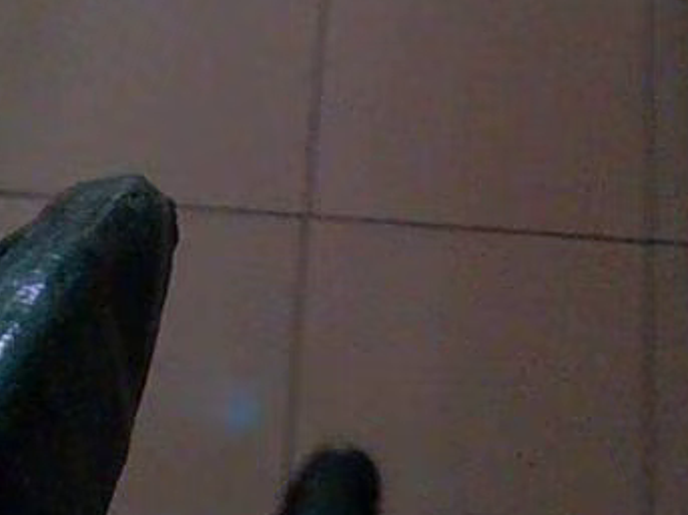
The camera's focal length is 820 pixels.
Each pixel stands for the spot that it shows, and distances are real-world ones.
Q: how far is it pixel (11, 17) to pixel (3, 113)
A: roughly 0.088 meters
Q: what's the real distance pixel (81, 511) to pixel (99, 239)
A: I'd say 0.026 meters.
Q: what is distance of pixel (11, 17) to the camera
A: I'd estimate 0.697 meters.
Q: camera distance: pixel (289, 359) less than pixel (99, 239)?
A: no
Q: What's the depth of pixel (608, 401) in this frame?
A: About 0.674 meters.
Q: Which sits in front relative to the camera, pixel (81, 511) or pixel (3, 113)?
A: Closer: pixel (81, 511)
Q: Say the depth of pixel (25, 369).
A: Roughly 0.065 meters.
